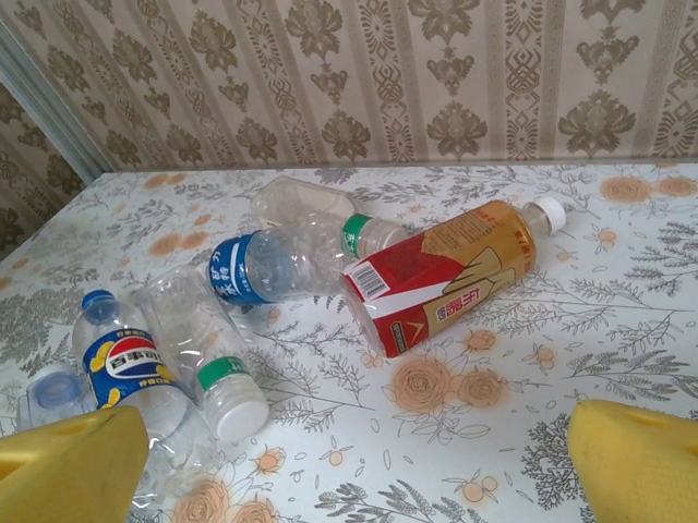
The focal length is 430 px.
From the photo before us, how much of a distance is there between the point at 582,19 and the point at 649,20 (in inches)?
2.01

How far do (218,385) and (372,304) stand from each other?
121mm

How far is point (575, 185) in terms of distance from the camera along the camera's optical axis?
40.9 centimetres

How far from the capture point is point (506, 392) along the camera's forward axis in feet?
0.94

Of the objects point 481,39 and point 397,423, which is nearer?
point 397,423

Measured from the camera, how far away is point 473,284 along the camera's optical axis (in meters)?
0.30

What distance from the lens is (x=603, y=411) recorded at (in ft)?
0.27

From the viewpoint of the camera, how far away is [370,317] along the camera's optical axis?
0.941 feet

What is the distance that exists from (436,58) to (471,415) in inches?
13.82

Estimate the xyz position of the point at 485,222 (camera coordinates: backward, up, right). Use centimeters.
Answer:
(-31.2, 2.8, 9.8)

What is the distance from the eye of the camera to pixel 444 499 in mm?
251

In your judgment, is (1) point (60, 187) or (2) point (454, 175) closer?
(2) point (454, 175)

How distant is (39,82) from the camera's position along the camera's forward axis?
0.66 metres

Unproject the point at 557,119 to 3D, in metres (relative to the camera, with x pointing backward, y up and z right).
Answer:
(-0.441, 0.148, 0.215)

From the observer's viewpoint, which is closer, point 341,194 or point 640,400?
point 640,400

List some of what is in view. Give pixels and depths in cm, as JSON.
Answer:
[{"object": "red-labelled bottle", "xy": [447, 278], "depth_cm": 29.5}, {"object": "white cap", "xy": [235, 409], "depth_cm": 28.3}, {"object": "blue label", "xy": [230, 271], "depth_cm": 36.8}, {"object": "Pepsi bottle", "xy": [120, 365], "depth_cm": 31.2}]

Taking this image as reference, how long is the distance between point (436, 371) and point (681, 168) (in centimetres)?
30.4

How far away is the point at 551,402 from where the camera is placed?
274 millimetres
